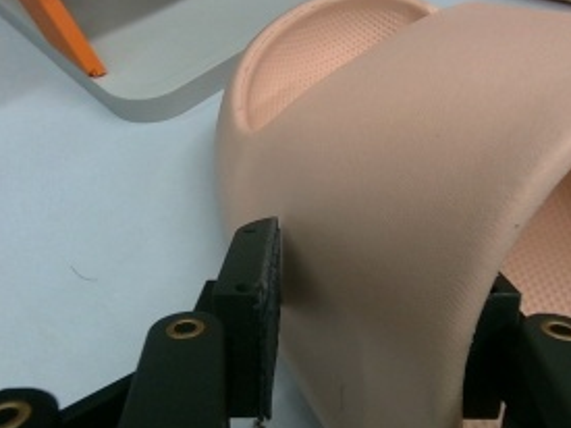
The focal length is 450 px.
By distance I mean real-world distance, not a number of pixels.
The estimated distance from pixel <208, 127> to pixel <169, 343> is 13 centimeters.
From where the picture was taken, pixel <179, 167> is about 17 centimeters away.
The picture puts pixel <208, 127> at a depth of 19 centimeters.
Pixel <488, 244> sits 6 centimeters from the camera.
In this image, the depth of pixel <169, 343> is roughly 6 centimeters.
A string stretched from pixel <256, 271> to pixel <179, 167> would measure 11 centimeters.
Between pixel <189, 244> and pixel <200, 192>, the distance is 2 centimeters.
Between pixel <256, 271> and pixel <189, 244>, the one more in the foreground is pixel <256, 271>.
